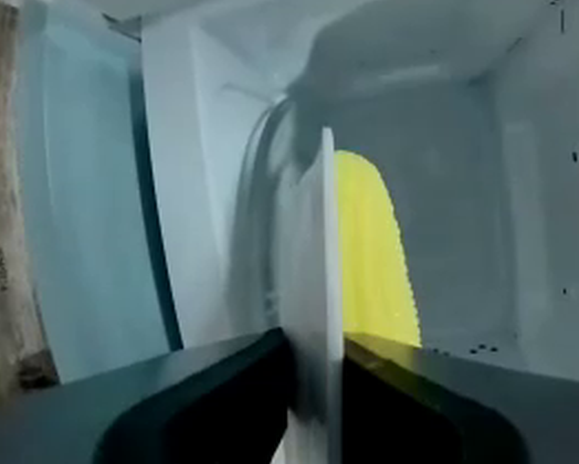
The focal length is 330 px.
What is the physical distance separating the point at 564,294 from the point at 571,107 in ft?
0.490

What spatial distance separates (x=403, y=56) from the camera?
22.9 centimetres

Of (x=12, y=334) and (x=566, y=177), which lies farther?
(x=12, y=334)

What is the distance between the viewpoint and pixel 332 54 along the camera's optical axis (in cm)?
21.1

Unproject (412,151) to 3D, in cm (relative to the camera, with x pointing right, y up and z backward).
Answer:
(12.2, 7.8, -31.0)

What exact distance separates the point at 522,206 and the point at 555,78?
5.77 inches

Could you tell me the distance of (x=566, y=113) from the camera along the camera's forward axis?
16.1 cm

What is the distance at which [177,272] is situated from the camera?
136 millimetres

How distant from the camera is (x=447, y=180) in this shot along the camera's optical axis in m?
0.309

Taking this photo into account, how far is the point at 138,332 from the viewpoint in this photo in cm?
14.3

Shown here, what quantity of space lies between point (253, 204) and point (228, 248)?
0.084 ft

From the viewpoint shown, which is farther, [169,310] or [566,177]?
[566,177]

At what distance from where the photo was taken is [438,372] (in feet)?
0.251

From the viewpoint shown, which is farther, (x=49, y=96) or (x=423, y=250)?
(x=423, y=250)

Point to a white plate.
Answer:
(312, 277)

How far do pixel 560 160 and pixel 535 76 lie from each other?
0.063 meters

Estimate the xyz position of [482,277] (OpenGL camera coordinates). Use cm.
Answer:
(19.9, -5.2, -31.9)

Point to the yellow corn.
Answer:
[370, 246]

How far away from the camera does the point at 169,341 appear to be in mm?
157
